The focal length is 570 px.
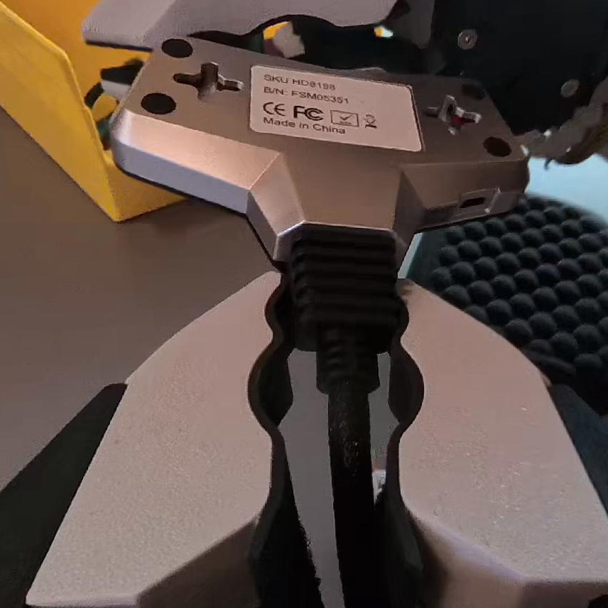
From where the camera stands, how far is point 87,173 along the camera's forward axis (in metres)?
0.34

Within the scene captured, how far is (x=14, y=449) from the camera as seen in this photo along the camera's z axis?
240 millimetres

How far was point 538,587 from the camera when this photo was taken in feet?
0.20

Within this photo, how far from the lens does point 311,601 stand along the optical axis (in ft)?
0.66

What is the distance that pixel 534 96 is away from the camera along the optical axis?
0.582 ft

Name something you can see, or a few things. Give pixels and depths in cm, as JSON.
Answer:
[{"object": "switch", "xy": [317, 143], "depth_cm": 13.2}]

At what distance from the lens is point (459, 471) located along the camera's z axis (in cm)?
7.6

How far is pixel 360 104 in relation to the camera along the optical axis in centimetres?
14.3
